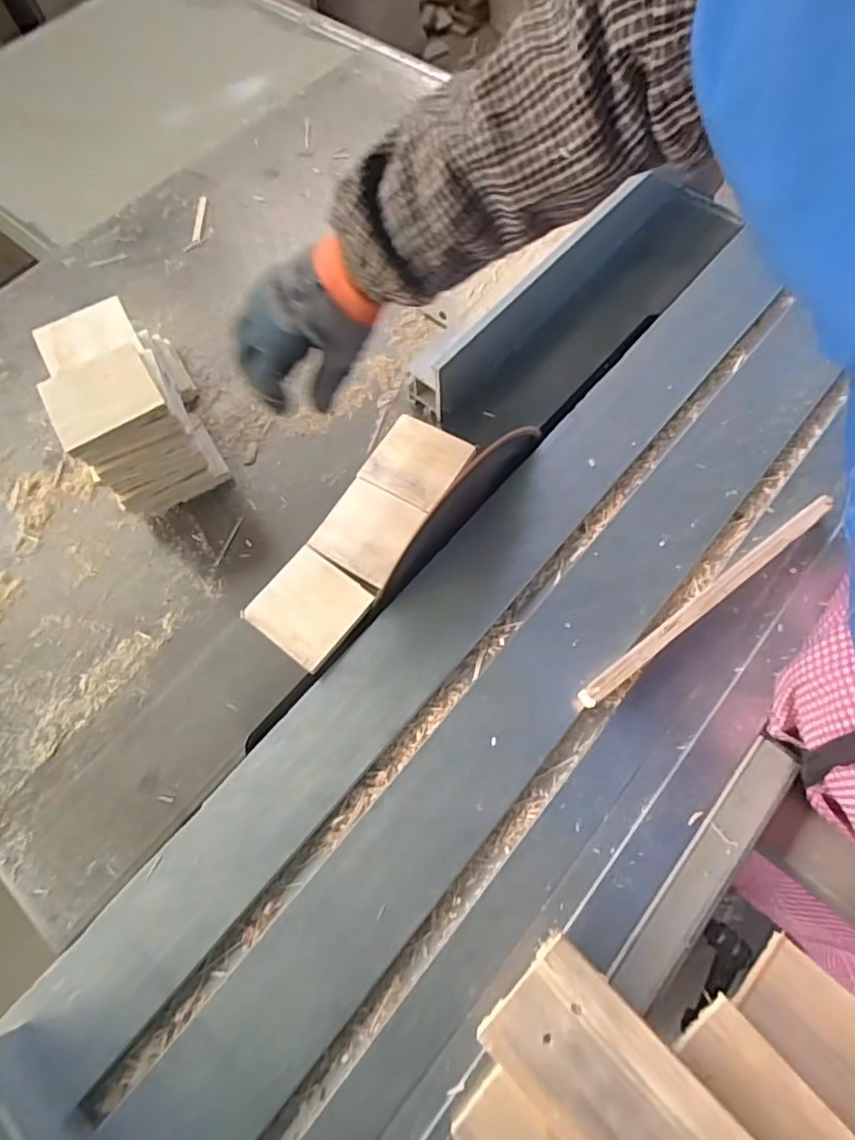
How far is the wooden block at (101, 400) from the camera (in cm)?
51.8
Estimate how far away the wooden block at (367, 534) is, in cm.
56.6
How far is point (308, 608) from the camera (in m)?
0.535
